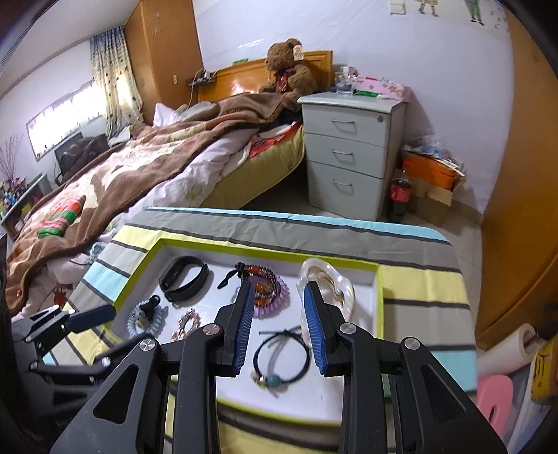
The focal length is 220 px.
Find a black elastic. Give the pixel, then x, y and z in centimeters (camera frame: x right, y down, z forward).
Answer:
(281, 360), at (0.3, 11.2, 17.0)

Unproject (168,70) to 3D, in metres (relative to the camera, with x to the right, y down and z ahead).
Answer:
(-1.040, -1.568, 1.405)

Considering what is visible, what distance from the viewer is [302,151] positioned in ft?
3.128

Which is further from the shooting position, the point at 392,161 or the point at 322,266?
the point at 392,161

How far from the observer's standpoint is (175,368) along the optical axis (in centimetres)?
6.4

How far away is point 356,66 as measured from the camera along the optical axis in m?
0.878

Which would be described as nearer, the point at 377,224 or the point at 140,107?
the point at 377,224

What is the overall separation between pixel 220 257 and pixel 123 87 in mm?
2790

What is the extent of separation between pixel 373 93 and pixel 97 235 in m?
1.212

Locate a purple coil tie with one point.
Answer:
[269,297]

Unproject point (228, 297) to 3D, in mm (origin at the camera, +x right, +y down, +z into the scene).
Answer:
(-53, 68, 225)

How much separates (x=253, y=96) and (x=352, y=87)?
50.1 cm

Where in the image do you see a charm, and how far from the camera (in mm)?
[143, 320], 186 mm

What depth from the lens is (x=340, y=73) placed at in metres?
0.913

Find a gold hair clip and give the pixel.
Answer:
[187, 325]

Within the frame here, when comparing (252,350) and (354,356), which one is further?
(252,350)

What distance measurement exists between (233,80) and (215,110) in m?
0.646

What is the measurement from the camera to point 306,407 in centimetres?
13.4

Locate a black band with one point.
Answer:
[185,278]

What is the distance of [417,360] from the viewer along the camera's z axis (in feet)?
0.175

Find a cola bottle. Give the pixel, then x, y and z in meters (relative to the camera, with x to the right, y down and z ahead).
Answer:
(399, 194), at (0.556, -0.184, 0.853)

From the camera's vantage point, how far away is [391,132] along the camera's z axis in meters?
0.692

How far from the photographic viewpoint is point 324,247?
0.866 ft
